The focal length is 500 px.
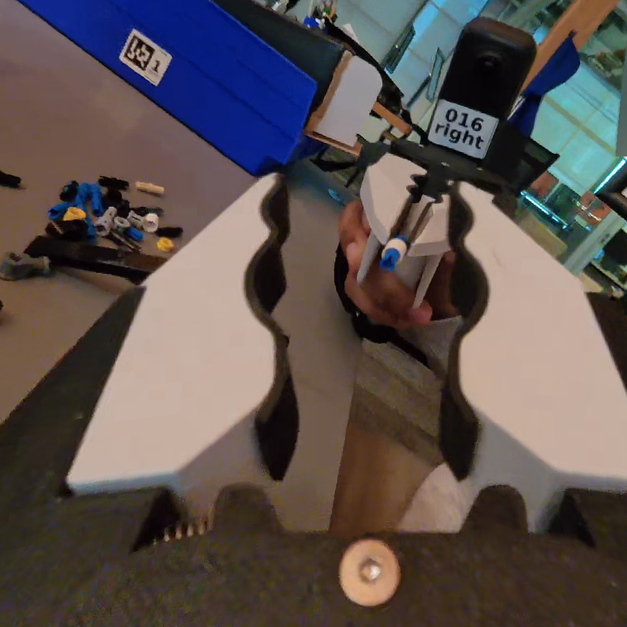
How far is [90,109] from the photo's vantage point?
355mm

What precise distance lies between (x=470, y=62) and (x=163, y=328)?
257 millimetres

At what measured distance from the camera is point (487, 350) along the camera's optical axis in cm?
7.9

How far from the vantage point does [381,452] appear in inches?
9.93

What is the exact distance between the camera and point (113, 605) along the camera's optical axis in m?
0.056

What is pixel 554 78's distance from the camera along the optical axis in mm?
2372

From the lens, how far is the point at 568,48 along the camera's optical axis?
2.286 meters

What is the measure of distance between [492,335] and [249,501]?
0.044m

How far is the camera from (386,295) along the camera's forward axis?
0.278m

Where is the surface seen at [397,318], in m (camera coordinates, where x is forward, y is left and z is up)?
(0.290, -0.052, -0.001)

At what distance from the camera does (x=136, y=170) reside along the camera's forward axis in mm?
323

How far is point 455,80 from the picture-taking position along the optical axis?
27.4 centimetres

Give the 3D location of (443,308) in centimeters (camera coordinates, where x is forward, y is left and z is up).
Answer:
(29.9, -8.2, 0.5)

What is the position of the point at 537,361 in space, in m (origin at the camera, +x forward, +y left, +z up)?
(0.076, -0.036, -0.007)
